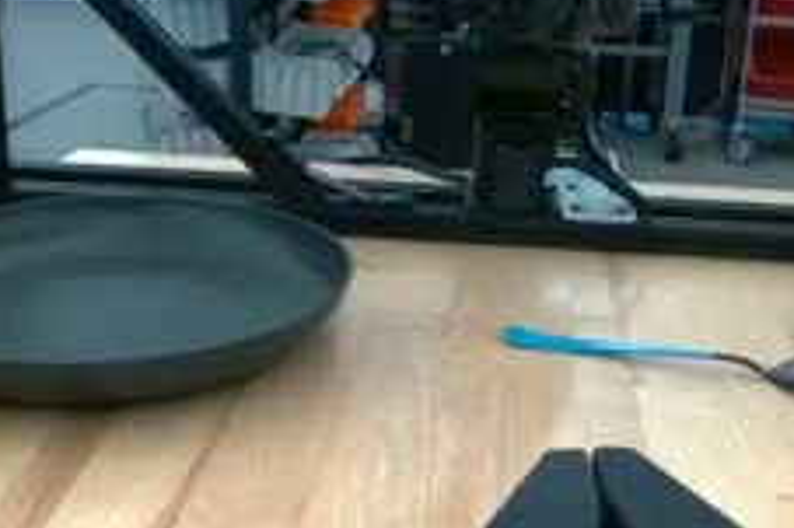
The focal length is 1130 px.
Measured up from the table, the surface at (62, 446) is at 0 millimeters.
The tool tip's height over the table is 181 millimeters.
